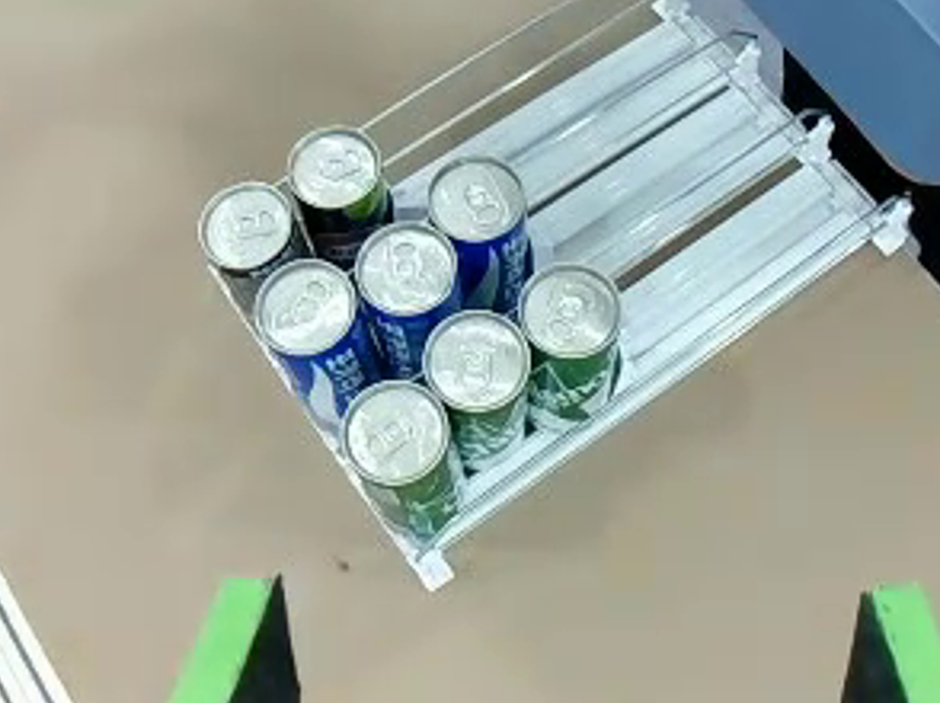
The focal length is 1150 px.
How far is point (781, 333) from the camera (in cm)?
71.2
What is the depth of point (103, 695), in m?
0.622
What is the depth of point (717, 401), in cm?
69.4
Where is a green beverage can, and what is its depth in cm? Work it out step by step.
Pixel: (570, 317)
Opposite edges: (532, 348), (618, 348)
Size in pixels = 618 - 532 = 86 px
Real size ~ 4.2 cm
Depth = focal length * real size / size in pixels = 1150 * 4.2 / 86 = 56.2 cm
